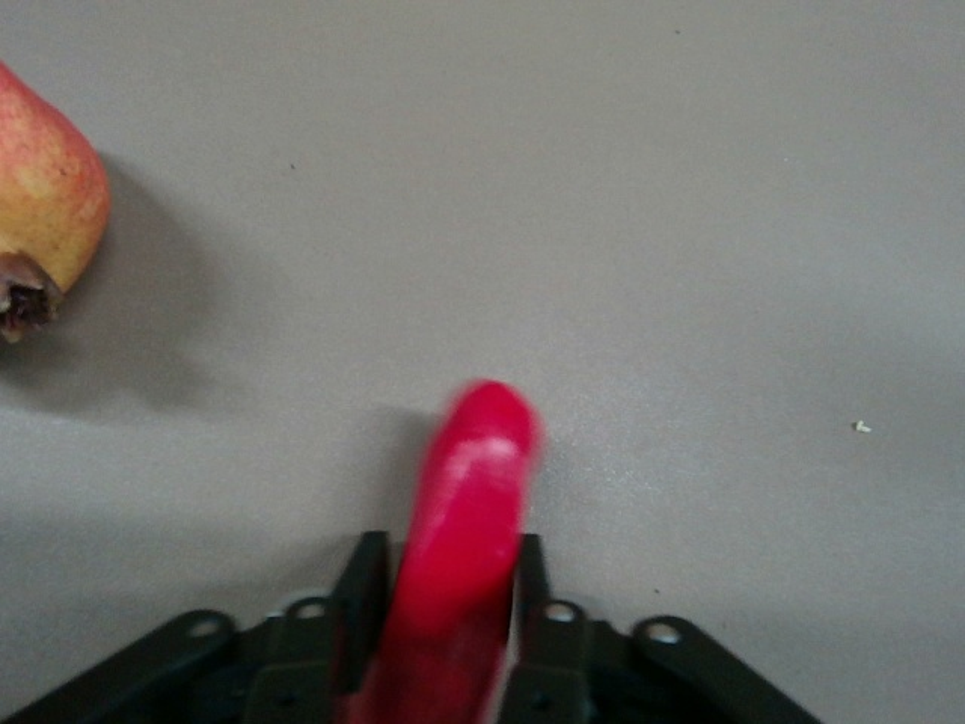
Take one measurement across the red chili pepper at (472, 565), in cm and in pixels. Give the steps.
Physical size ≈ 2.6 cm
Edge pixels: (406, 547), (511, 577)
Size in pixels = √((511 - 406)² + (577 - 547)²) = 109 px
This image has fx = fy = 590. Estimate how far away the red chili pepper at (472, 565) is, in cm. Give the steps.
Distance from the camera = focal length × physical size / size in pixels = 590 × 2.6 / 109 = 14.1 cm
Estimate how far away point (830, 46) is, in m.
0.251
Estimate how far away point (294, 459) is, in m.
0.168
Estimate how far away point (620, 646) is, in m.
0.114
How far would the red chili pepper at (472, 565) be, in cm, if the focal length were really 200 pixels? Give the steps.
Distance from the camera = focal length × physical size / size in pixels = 200 × 2.6 / 109 = 4.8 cm
